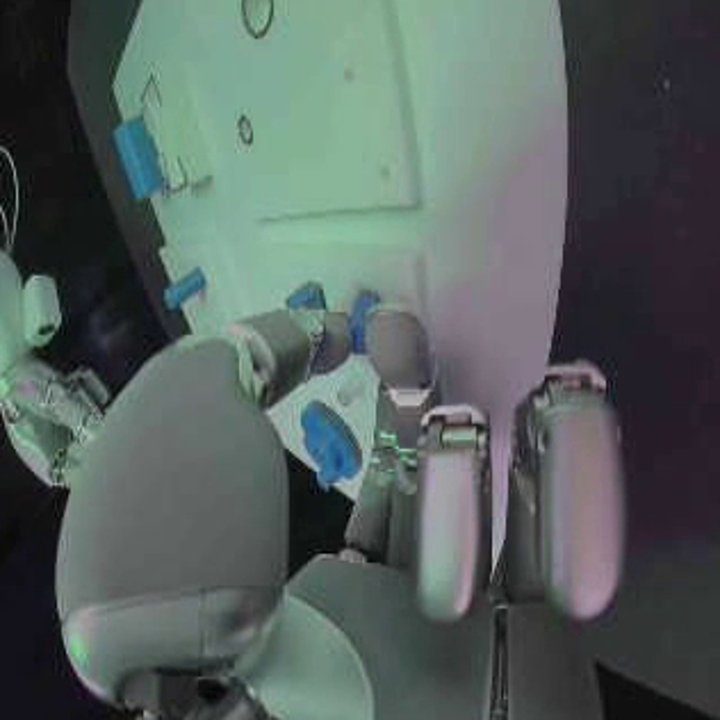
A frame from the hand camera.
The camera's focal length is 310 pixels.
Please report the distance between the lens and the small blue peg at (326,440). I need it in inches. 9.9 inches
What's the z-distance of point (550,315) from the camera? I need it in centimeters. 10.4 centimeters
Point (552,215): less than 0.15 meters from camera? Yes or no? yes
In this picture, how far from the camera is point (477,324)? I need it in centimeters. 12.5 centimeters
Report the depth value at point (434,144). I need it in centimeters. 10.2 centimeters
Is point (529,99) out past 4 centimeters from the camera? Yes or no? yes
